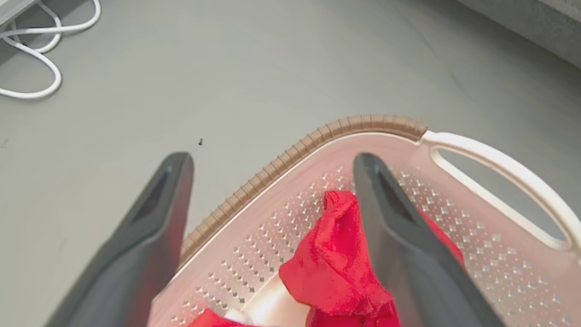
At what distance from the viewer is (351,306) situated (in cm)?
26.9

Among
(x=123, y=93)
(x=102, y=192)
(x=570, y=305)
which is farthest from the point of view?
(x=123, y=93)

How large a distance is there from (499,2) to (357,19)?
6.94 inches

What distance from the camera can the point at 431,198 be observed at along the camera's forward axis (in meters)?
0.306

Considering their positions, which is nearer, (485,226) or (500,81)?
(485,226)

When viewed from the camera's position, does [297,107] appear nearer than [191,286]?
No

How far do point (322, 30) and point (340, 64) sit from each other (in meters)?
0.061

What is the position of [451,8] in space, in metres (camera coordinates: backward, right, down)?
(-0.516, 0.205, -0.196)

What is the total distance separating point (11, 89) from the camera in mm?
539

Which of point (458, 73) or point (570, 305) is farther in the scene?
point (458, 73)

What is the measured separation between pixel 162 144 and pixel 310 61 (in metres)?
0.204

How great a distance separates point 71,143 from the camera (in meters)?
0.494

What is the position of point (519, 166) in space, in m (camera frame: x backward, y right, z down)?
(-0.238, 0.131, 0.002)

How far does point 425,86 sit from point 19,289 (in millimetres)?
487

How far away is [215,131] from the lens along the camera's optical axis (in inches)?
18.89

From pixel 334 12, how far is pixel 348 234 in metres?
0.344

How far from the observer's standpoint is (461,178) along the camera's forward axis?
0.279m

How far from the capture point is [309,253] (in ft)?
1.039

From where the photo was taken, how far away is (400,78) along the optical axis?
19.00 inches

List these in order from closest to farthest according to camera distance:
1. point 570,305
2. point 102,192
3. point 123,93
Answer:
point 570,305
point 102,192
point 123,93

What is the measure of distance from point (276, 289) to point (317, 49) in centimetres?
29.1

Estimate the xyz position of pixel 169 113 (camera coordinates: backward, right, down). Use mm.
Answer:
(-496, -145, -60)

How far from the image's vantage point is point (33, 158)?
490mm
